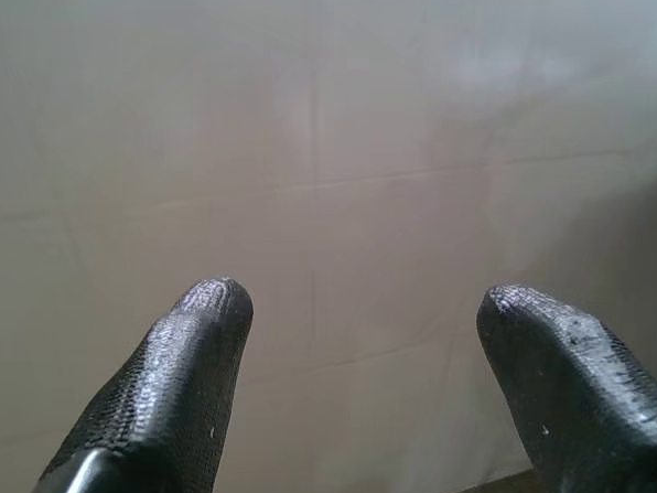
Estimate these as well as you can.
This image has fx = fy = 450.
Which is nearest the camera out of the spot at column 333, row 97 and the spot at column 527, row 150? the spot at column 333, row 97
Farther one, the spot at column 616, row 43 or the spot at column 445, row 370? the spot at column 445, row 370
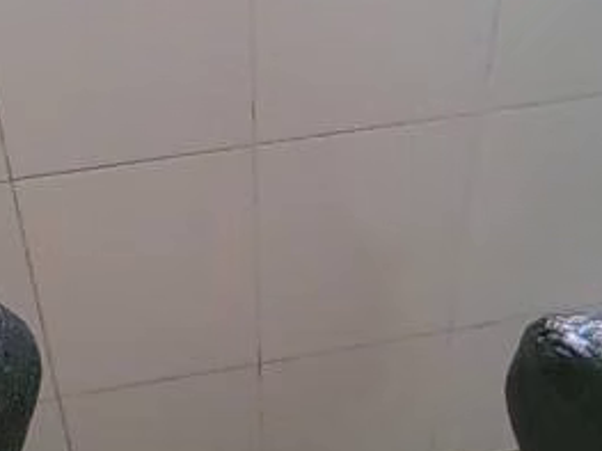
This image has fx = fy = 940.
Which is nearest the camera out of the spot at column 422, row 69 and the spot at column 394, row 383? the spot at column 422, row 69
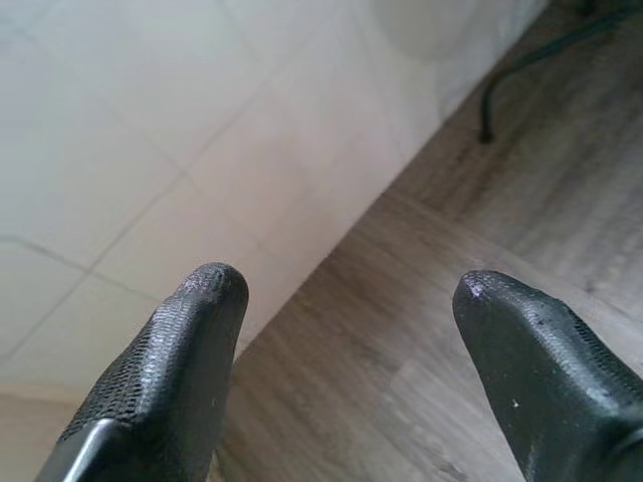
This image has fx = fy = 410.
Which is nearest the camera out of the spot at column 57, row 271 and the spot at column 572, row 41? the spot at column 57, row 271
